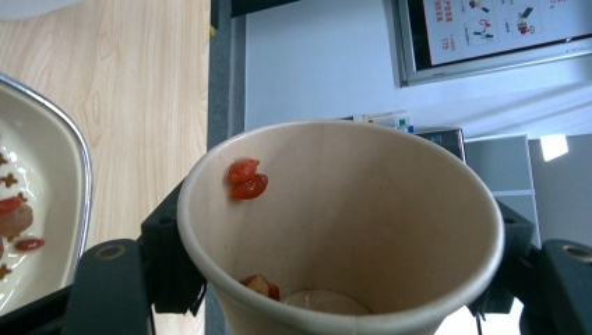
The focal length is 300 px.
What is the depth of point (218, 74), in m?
1.59
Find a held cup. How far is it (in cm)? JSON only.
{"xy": [362, 210], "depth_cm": 12.2}
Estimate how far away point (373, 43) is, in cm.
146.7
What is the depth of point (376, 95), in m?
1.43
